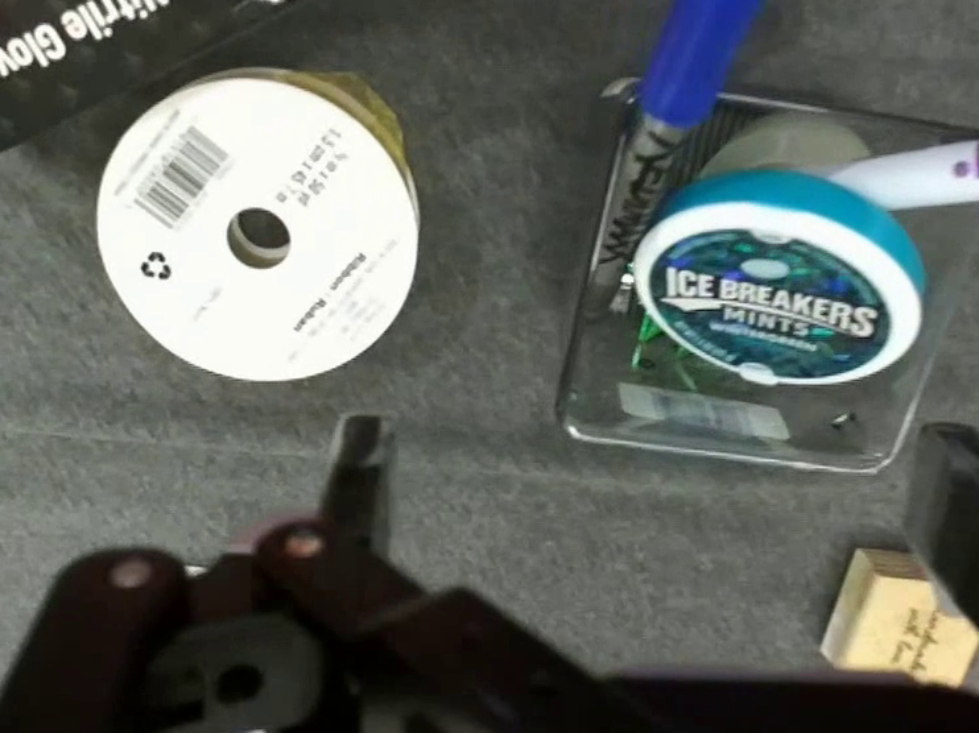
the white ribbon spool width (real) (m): 0.101
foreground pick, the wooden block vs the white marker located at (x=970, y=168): white marker
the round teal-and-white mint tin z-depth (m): 0.246
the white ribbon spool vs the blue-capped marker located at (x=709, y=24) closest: blue-capped marker
